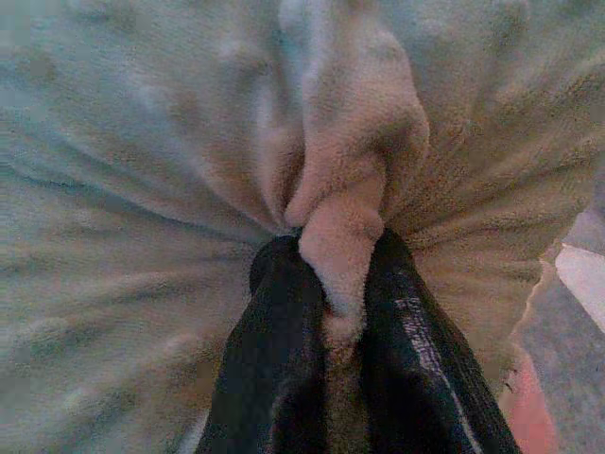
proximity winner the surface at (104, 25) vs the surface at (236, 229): surface at (104, 25)
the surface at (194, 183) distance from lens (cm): 8.9
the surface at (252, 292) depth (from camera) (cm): 8.2
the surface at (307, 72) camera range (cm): 7.1
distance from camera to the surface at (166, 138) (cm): 8.1
